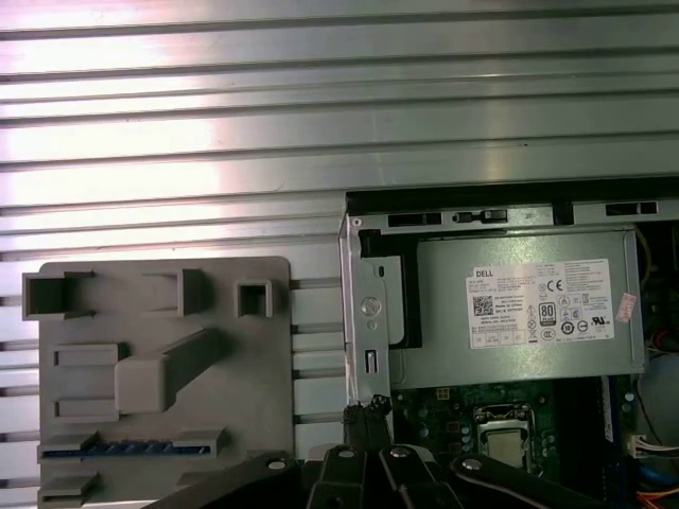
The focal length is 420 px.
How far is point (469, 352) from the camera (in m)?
0.217
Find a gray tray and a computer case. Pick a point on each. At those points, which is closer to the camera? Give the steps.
Gray tray: at (254, 370), depth: about 36.6 cm
Computer case: at (365, 308), depth: about 20.4 cm
Depths: 20.4 < 36.6
Closer: computer case
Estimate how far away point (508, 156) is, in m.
0.382
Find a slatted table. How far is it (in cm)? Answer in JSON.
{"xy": [319, 105], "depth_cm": 38.0}
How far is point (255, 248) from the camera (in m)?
0.375
